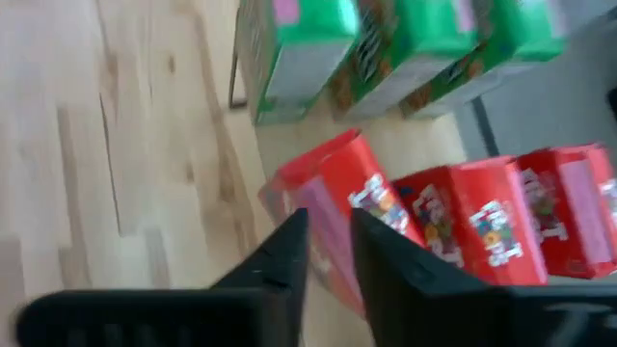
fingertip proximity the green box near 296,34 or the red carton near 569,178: the green box
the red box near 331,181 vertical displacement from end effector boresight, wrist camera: up 0.3 inches
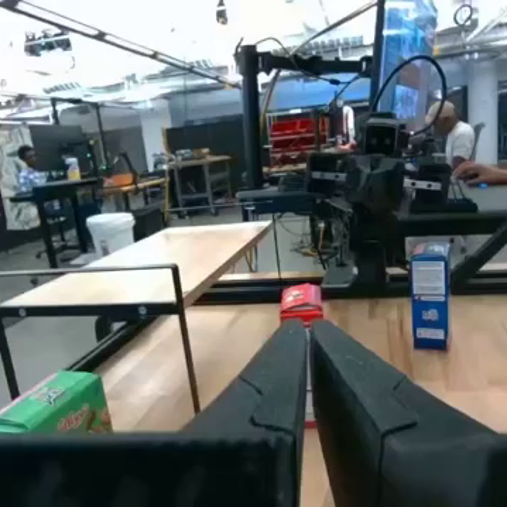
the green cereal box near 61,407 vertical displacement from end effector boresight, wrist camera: down 5.4 inches
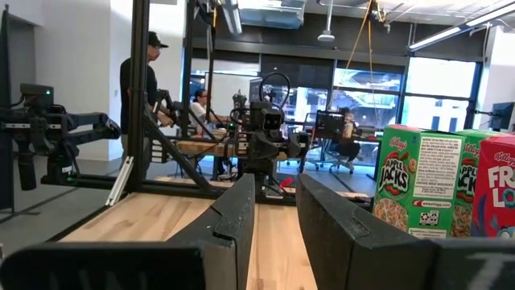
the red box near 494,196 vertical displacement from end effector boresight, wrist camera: down 2.7 inches
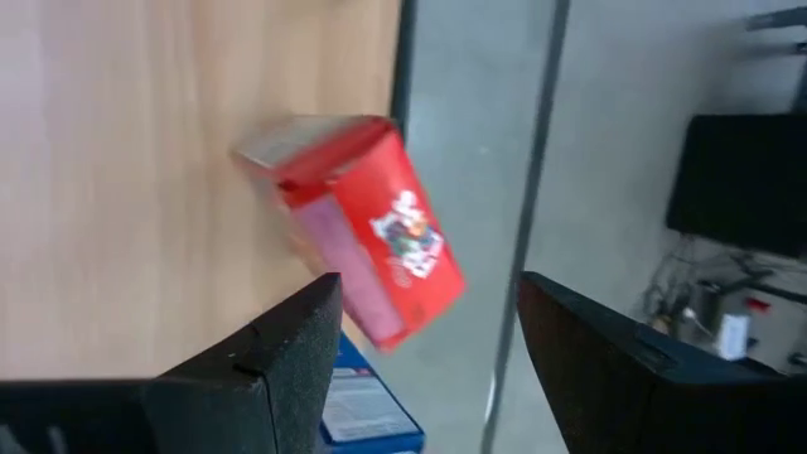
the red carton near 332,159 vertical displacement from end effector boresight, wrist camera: up 1.1 inches
